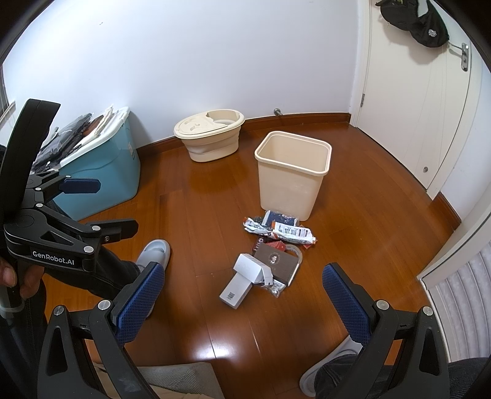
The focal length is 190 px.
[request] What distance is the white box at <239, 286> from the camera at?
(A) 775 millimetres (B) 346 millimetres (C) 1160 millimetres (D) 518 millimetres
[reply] (D) 518 millimetres
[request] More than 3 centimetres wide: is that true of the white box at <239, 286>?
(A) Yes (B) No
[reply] (A) Yes
